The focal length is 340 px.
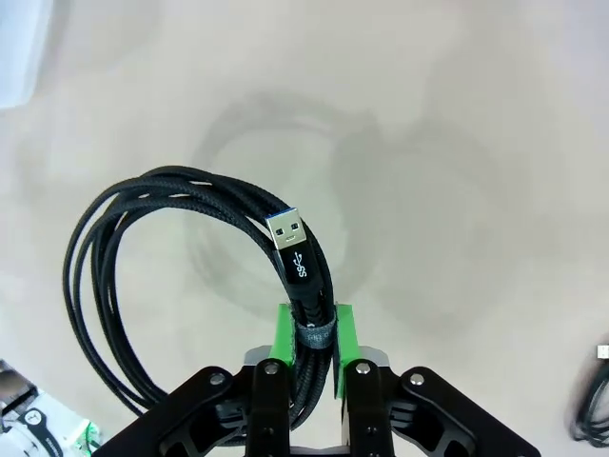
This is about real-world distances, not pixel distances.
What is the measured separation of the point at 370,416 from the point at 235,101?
0.669 ft

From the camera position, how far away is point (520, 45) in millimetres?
169

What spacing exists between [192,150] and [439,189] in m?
0.170

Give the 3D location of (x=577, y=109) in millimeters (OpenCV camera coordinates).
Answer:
(185, -87, 170)

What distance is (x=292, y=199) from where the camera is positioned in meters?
0.227

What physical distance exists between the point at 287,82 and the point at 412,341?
20.1cm

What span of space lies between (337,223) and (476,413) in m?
0.160

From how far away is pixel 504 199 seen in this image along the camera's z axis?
19.9 centimetres

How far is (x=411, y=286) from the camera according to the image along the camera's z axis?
227 mm

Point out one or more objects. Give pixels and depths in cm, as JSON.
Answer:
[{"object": "desk", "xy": [476, 143], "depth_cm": 19.4}]

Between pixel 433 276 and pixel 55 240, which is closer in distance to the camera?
pixel 433 276

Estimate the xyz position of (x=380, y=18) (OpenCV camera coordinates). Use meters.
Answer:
(0.047, -0.138, 0.184)

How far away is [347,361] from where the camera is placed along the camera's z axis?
10.6 cm

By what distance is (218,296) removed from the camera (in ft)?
0.851

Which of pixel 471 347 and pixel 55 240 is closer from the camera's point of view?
pixel 471 347

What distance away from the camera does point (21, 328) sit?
34.8cm

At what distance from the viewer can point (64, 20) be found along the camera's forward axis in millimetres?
220
